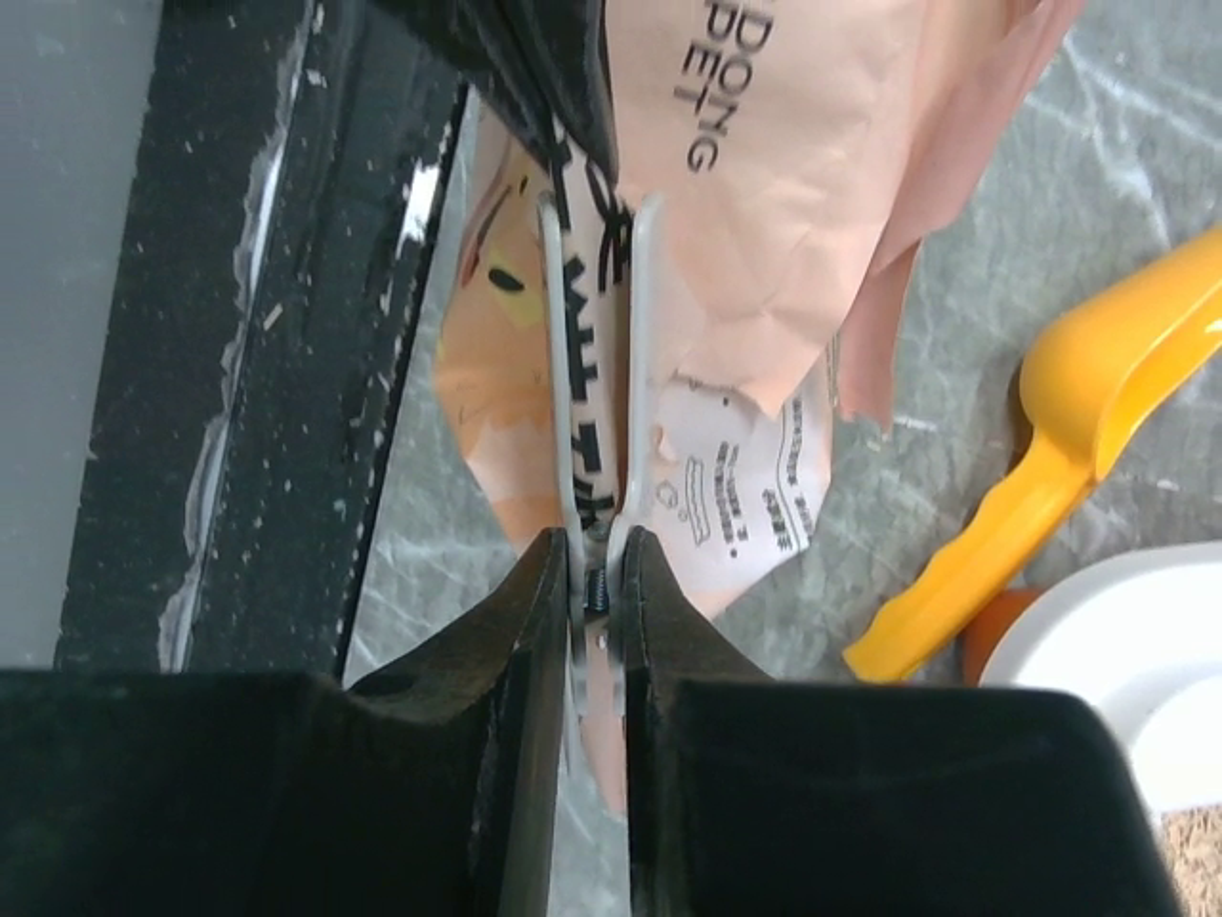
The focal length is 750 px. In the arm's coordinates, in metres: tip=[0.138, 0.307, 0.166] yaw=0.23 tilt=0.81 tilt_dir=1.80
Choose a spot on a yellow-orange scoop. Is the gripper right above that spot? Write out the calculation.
Yellow-orange scoop: at (1104, 363)
Going straight down, the gripper lands at: (598, 547)
Error right in the picture ~ 0.164 m
Error up in the picture ~ 0.043 m
Picture right, in the arm's axes = (cos(yaw), sin(yaw)) = (cos(0.23), sin(0.23)) = (0.974, 0.228)
Picture up, in the arm's axes = (-sin(yaw), cos(yaw)) = (-0.228, 0.974)
Move = error right * picture right + error up * picture up = 0.164 * (0.974, 0.228) + 0.043 * (-0.228, 0.974) = (0.150, 0.079) m
Goal = tip + move = (0.138, 0.307) + (0.150, 0.079) = (0.288, 0.386) m
Distance to move = sqrt(0.150**2 + 0.079**2) = 0.170 m
Lined up (within 0.02 m)? 0.170 >= 0.02, so no
